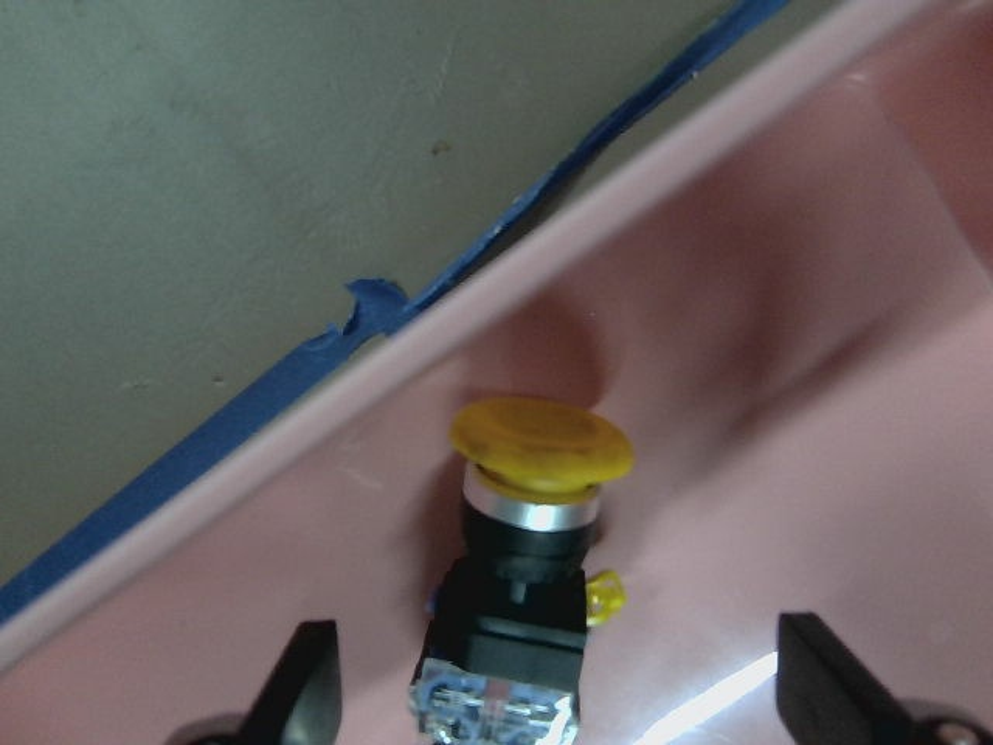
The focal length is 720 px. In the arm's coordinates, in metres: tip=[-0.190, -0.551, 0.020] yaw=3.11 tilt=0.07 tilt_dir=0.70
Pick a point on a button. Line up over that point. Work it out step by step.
Button: pixel (525, 544)
Going straight down, the gripper lands at: (553, 634)
Gap right in the picture ≈ -0.006 m
Gap up in the picture ≈ 0.026 m
Picture right, in the arm's axes = (cos(yaw), sin(yaw)) = (cos(3.11), sin(3.11)) = (-1.000, 0.032)
Picture up, in the arm's axes = (-sin(yaw), cos(yaw)) = (-0.032, -1.000)
Move = gap right * picture right + gap up * picture up = -0.006 * (-1.000, 0.032) + 0.026 * (-0.032, -1.000) = (0.005, -0.026) m
Target = tip + move = (-0.190, -0.551) + (0.005, -0.026) = (-0.185, -0.577) m
Length of the move = sqrt(0.005^2 + (-0.026)^2) = 0.026 m
Lined up already (within 0.02 m)? 0.026 >= 0.02, so no
